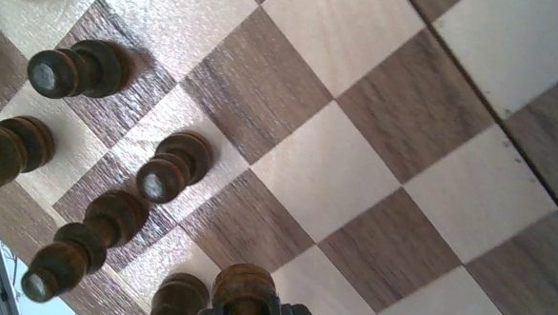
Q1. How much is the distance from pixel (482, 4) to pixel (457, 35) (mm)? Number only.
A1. 8

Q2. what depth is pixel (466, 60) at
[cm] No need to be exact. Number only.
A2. 11

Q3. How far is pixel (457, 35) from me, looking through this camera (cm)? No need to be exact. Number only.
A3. 10

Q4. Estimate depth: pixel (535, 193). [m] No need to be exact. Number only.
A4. 0.11

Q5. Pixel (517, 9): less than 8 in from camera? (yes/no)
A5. Yes.

